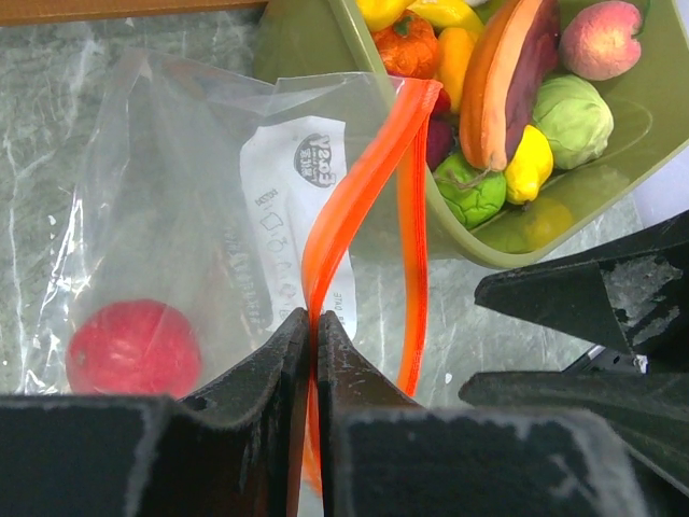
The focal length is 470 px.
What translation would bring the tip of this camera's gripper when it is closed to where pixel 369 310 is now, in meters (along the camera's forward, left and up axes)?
(0.277, -0.033, -0.029)

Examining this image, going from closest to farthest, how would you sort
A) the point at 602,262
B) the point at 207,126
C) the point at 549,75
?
1. the point at 602,262
2. the point at 207,126
3. the point at 549,75

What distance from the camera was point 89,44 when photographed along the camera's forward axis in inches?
13.12

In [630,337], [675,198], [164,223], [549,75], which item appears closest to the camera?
[630,337]

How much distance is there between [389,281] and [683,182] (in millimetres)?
515

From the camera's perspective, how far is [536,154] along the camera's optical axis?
423 millimetres

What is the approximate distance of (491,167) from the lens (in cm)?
37.6

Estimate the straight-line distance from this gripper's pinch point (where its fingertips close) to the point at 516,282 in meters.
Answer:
0.086

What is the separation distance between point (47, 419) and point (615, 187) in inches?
16.57

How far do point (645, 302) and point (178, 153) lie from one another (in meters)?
0.318

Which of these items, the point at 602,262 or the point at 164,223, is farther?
the point at 164,223

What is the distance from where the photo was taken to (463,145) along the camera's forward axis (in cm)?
37.5

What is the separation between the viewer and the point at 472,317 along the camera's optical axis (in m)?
0.491

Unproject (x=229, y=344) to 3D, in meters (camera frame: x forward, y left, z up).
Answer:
(0.359, 0.089, -0.066)

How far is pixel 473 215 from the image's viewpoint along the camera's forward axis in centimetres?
40.1

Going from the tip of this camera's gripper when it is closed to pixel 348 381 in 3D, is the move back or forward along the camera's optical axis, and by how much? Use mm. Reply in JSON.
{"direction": "back", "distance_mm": 62}

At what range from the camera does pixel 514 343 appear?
518mm

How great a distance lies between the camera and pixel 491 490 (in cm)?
3.1

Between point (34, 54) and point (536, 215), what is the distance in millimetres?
397

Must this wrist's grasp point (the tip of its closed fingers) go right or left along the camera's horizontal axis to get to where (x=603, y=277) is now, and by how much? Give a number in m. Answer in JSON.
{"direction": "right", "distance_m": 0.106}

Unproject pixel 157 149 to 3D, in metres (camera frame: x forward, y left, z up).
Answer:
(0.349, 0.142, 0.083)

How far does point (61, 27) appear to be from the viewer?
1.068ft

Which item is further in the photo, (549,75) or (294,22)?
(549,75)

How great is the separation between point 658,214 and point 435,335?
0.478 metres

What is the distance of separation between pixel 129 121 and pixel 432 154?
24.2 centimetres

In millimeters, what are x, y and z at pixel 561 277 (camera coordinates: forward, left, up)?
(178, -82, -7)

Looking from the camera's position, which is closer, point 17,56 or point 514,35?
point 17,56
